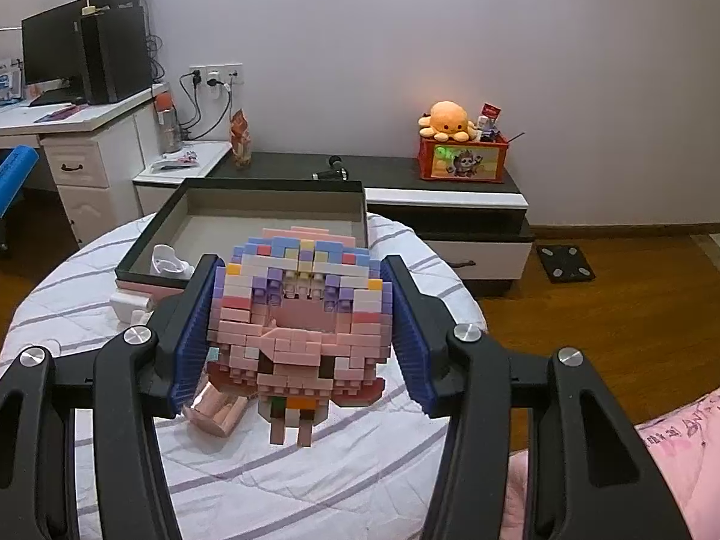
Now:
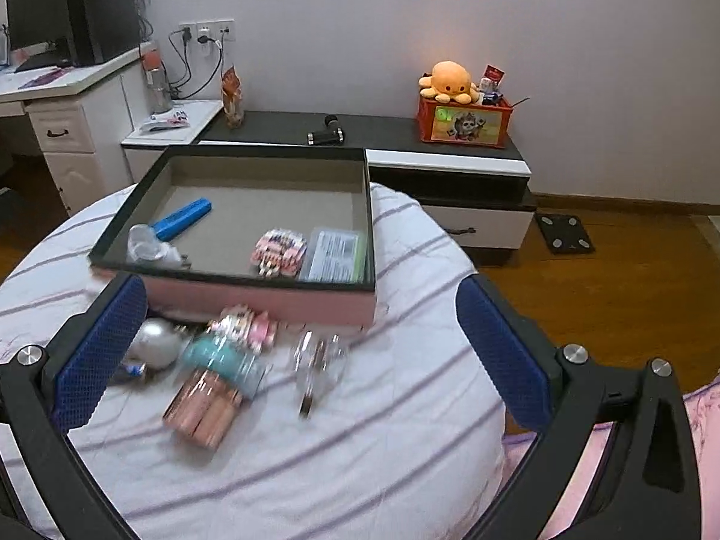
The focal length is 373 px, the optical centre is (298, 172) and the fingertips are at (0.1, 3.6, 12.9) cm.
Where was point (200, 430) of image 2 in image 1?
[216, 417]
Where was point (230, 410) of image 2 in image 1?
[243, 401]
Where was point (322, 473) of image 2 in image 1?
[325, 455]
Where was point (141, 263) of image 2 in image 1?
[165, 275]
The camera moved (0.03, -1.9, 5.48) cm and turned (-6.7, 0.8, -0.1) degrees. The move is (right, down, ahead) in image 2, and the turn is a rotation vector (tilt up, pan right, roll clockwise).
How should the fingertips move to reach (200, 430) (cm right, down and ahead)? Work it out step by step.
Match in image 1: (216, 417)
Lens distortion: too large to triangulate
Depth by eye ≈ 20.5 cm
Right of the camera ≈ -6.7 cm
Down from the camera ≈ 17.8 cm
Offset = (right, down, depth) − fingertips = (-6.7, 17.8, 20.5) − (0.1, 3.6, 12.9) = (-6.8, 14.2, 7.6) cm
If I closed now, would that point be between the fingertips? no
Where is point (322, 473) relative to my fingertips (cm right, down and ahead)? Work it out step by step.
Match in image 1: (325, 455)
Lens distortion: too large to triangulate
Depth by eye ≈ 19.7 cm
Right of the camera ≈ 1.7 cm
Down from the camera ≈ 21.1 cm
Offset = (right, down, depth) − fingertips = (1.7, 21.1, 19.7) − (0.1, 3.6, 12.9) = (1.6, 17.5, 6.8) cm
If I closed now, would that point be between the fingertips? no
